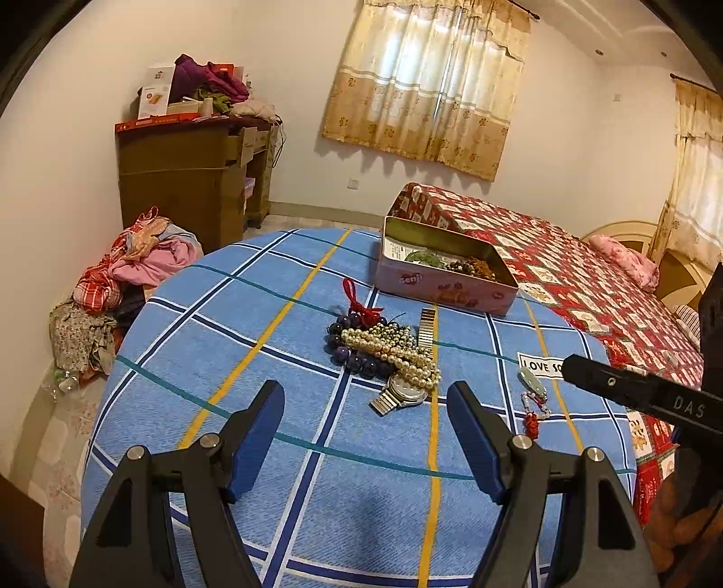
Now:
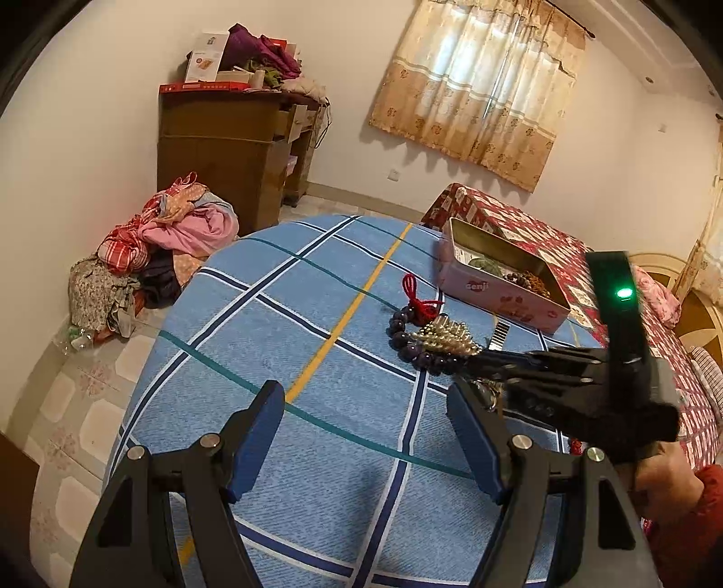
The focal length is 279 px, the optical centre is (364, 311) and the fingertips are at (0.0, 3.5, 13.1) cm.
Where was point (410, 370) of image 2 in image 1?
[333, 367]
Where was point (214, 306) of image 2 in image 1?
[157, 329]
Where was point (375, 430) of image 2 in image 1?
[292, 425]
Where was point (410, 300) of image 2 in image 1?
[351, 303]
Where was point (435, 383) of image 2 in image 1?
[361, 378]
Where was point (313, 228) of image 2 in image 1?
[250, 247]
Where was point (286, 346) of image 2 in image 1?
[215, 357]
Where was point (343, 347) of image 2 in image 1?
[268, 352]
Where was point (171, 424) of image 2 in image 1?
[123, 429]
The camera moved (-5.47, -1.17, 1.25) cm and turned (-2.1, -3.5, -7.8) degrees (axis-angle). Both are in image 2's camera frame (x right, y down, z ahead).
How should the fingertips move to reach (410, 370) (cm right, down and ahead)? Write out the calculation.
Match in image 1: (333, 367)
Lens distortion: small
Without the rotation = (333, 367) rotated by (2.1, 3.5, 7.8) degrees = (344, 353)
Shift in x = 344 - 410 = -66 px
Pixels from centre = 344 - 364 = -20 px
Depth = (focal length * move right - pixels from centre * move ahead) / shift = (279 * (-5.47) - (-20) * 1.25) / (-66) = (-1526.13 - (-25)) / (-66) = -1501.13 / (-66) = 22.7 cm
Right of the camera = (x - centre x) * depth / focal length = (410 - 364) * 22.7 / 279 = 3.7 cm
Down from the camera = (y - centre y) * depth / focal length = (370 - 311) * 22.7 / 279 = 4.8 cm
Offset = (right, down, depth) - fingertips = (3.7, 4.8, 22.7) - (0.0, 3.5, 13.1) = (3.7, 1.3, 9.6) cm
If I closed now, would that point be between the fingertips? no
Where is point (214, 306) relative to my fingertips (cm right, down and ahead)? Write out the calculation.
Match in image 1: (157, 329)
Lens distortion: too large to triangulate
Depth ~ 19.9 cm
Right of the camera ~ -11.9 cm
Down from the camera ~ -0.4 cm
Offset = (right, down, depth) - fingertips = (-11.9, -0.4, 19.9) - (0.0, 3.5, 13.1) = (-11.9, -3.9, 6.8) cm
If I closed now, would that point be between the fingertips? no
